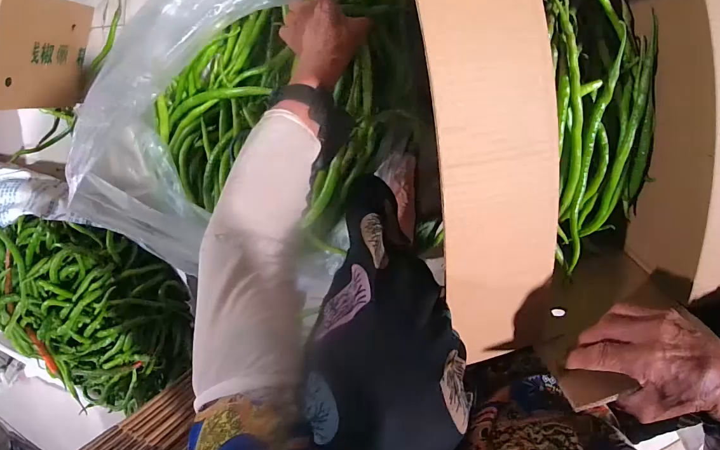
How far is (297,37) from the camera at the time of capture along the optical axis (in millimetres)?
410

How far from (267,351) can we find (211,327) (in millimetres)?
46

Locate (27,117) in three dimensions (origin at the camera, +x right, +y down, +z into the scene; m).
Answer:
(-0.713, -0.220, 0.595)

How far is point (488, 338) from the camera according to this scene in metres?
0.311

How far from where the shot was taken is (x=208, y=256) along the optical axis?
27.6 centimetres

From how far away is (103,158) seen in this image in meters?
0.548

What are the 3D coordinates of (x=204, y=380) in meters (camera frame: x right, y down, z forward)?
(-0.095, 0.103, 0.224)

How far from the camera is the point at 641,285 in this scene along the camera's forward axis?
0.356m

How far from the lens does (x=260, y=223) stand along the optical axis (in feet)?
0.974

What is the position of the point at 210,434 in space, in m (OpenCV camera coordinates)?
(-0.080, 0.125, 0.191)

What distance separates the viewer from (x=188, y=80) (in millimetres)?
506

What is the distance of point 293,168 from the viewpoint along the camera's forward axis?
0.319 metres

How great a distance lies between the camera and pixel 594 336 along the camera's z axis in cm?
26.5
